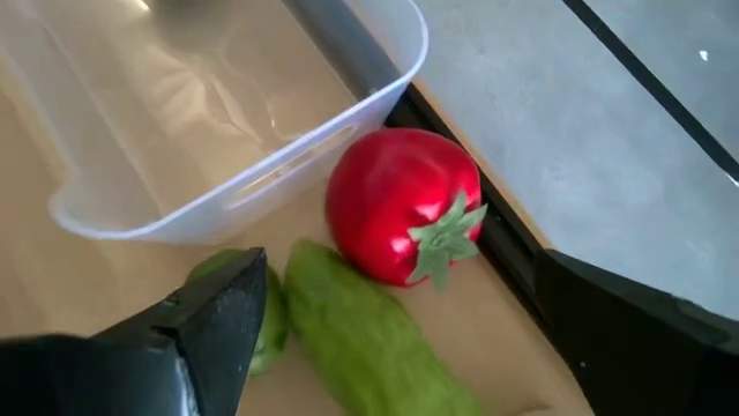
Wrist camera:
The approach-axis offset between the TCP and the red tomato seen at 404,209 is 3.8 cm.
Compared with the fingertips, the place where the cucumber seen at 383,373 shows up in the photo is lower.
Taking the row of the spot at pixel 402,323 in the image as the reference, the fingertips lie above it.
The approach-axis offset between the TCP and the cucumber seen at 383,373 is 1.7 cm.
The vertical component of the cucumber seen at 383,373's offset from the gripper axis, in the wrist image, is 5.5 cm down.
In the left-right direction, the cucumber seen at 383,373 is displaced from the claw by 0.5 cm to the left.
